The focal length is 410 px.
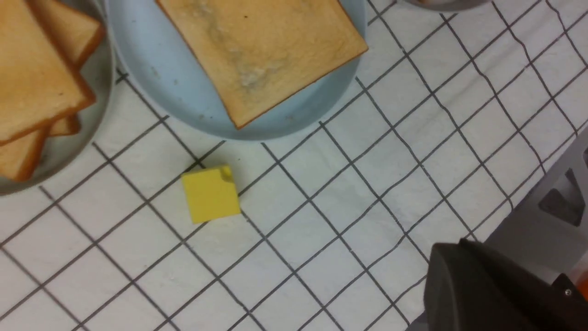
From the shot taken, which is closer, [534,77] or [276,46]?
[276,46]

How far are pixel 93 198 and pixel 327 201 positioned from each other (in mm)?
180

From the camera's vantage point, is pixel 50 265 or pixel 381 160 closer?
pixel 50 265

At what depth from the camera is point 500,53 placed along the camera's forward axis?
14.83 inches

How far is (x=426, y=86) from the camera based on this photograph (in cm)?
36.4

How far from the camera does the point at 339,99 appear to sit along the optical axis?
32.4cm

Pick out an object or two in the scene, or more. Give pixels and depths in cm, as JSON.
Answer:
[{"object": "yellow cube", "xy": [211, 194], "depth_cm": 29.4}, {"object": "greyish-green plate", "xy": [75, 143], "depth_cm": 29.9}]

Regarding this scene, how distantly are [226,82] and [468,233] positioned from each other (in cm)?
25.1

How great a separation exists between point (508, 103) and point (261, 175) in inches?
9.29

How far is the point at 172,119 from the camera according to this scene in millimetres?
317

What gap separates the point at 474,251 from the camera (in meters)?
0.108

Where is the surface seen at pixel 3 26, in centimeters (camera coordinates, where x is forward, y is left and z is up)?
(25.4, 18.0, 8.9)

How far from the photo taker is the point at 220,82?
303 mm

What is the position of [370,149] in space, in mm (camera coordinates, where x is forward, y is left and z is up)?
(353, -63, 18)

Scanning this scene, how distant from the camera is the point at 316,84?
1.115 feet

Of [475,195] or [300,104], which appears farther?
[475,195]

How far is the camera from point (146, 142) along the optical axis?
314 mm

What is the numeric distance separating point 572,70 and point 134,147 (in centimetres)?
39.9
